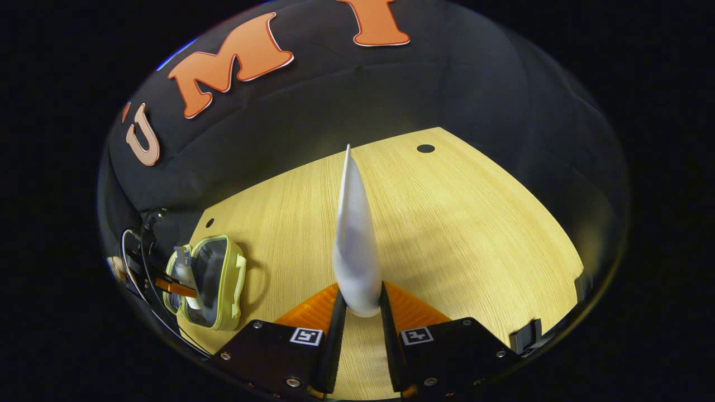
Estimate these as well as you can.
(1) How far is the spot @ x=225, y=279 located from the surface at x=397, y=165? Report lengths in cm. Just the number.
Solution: 51.7
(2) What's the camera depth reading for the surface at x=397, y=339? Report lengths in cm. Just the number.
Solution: 6.6
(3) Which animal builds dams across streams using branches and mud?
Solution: Beavers build dams across streams using branches and mud.
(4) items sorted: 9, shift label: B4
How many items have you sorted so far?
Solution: I have sorted 9 items so far.
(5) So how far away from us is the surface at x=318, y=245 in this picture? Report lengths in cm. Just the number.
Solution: 35.0
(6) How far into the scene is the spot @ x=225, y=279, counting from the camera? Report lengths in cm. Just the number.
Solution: 26.0
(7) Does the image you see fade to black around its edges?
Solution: Yes, it's dark around the edges.
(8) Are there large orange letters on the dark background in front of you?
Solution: Yes, there are.
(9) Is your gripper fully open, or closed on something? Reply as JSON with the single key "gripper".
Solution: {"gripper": "closed on something"}
